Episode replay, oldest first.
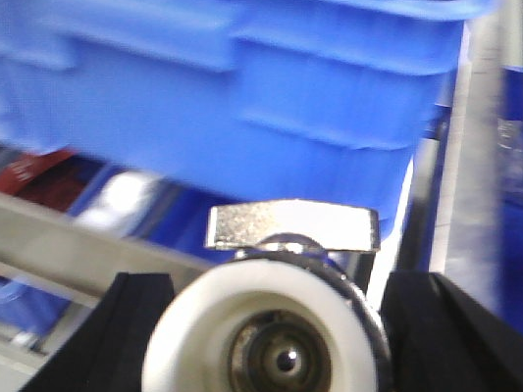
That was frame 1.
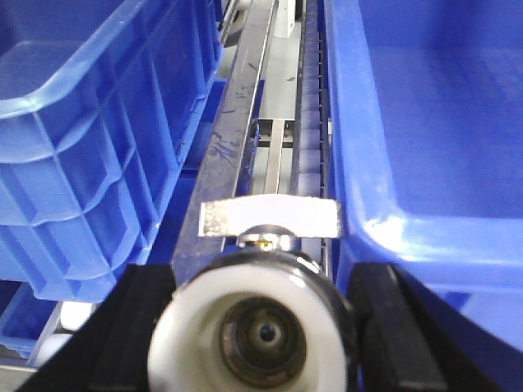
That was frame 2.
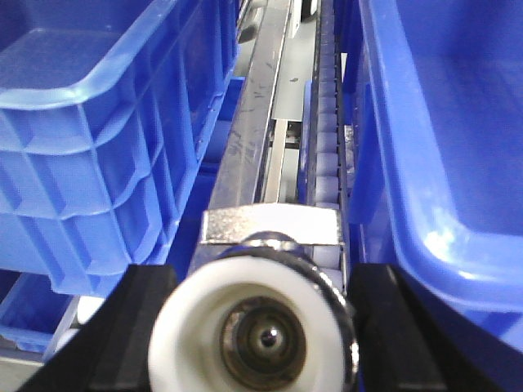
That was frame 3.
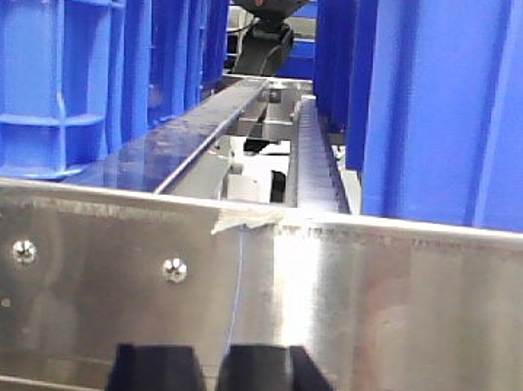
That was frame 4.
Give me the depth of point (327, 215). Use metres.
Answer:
~0.248 metres.
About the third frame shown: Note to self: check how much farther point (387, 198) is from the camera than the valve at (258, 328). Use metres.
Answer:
~0.070 metres.
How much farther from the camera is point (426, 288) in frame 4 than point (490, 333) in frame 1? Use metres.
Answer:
0.164 metres.
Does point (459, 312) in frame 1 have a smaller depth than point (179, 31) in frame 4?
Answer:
Yes.
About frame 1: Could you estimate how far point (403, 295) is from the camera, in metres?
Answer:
~0.100 metres.
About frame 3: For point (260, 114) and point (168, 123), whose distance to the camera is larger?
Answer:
Point (260, 114).
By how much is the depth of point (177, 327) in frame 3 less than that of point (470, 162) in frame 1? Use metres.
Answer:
0.281 metres.
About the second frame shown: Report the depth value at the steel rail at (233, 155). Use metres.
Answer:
~0.358 metres.
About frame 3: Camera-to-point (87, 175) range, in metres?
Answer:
~0.227 metres.
